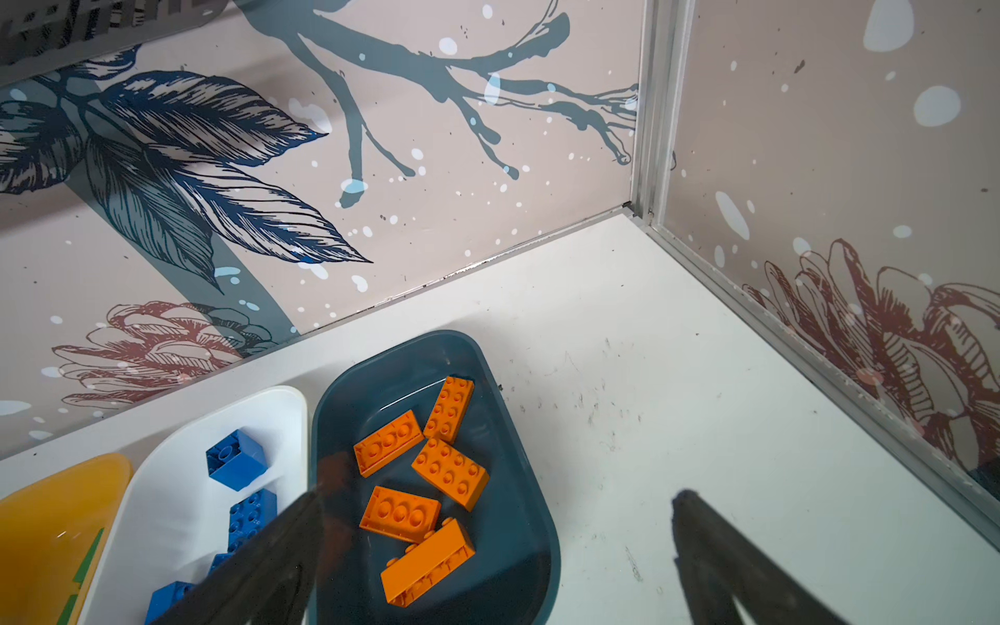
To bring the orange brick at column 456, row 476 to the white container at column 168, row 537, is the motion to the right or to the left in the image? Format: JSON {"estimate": "left"}
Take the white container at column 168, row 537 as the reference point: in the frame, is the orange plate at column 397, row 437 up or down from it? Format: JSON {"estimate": "up"}
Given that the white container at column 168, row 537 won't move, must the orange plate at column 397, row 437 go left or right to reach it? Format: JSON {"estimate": "left"}
